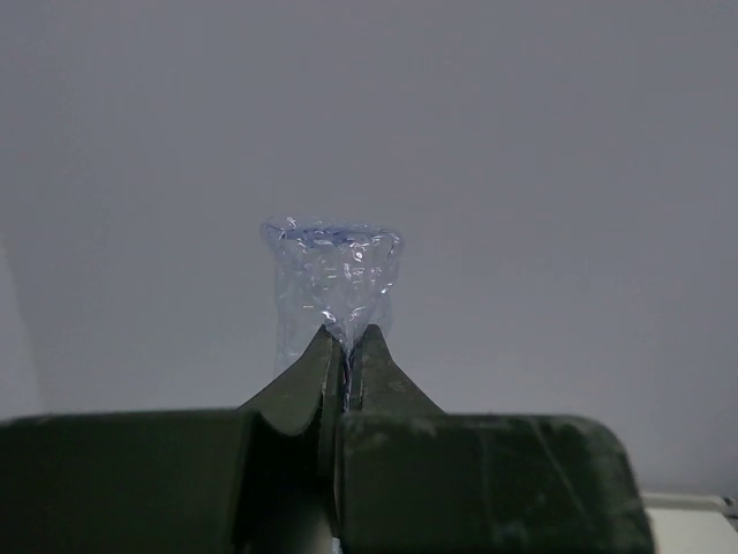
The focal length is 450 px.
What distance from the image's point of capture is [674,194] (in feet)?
1.81

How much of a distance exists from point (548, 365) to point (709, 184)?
309 mm

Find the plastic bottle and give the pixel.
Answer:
(334, 271)

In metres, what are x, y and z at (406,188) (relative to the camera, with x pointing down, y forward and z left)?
(-0.108, 0.514, -0.039)

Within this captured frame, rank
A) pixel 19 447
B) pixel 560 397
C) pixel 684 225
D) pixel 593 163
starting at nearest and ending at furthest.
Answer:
pixel 19 447, pixel 593 163, pixel 684 225, pixel 560 397

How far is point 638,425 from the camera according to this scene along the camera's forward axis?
742 mm

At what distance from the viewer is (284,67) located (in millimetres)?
450

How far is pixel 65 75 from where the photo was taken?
433mm

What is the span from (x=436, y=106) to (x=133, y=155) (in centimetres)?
32.5

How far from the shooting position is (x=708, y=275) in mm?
609

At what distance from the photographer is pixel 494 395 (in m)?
0.68

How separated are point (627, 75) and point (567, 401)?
0.46m

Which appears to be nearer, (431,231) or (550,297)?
(431,231)

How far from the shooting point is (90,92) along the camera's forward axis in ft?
1.45

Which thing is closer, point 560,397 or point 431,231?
point 431,231

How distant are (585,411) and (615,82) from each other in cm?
48.6

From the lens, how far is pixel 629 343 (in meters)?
0.65

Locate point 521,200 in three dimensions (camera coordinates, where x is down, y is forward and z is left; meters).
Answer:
(-0.098, 0.532, -0.177)
